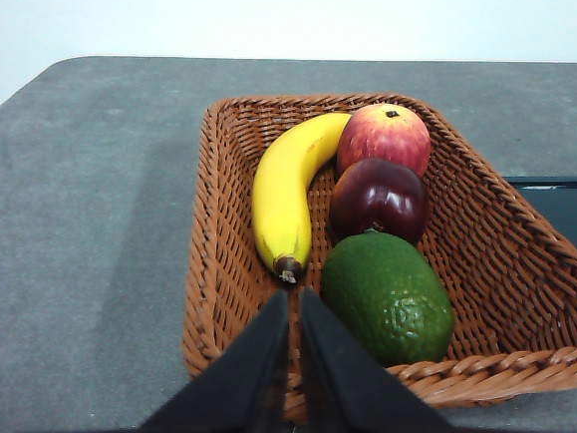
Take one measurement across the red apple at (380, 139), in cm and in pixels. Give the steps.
Actual size ~ 6.5 cm
Endpoints: (340, 139), (430, 140)
Size in the image = sqrt((430 - 340)**2 + (140 - 139)**2) = 90 px
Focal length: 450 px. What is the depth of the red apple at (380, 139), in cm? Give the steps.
Distance from the camera = focal length * actual size / size in the image = 450 * 6.5 / 90 = 32.5 cm
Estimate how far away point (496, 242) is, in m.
0.269
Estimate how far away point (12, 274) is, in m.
0.287
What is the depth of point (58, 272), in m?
0.291
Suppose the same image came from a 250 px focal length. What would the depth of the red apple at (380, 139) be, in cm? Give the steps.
Distance from the camera = focal length * actual size / size in the image = 250 * 6.5 / 90 = 18.1 cm
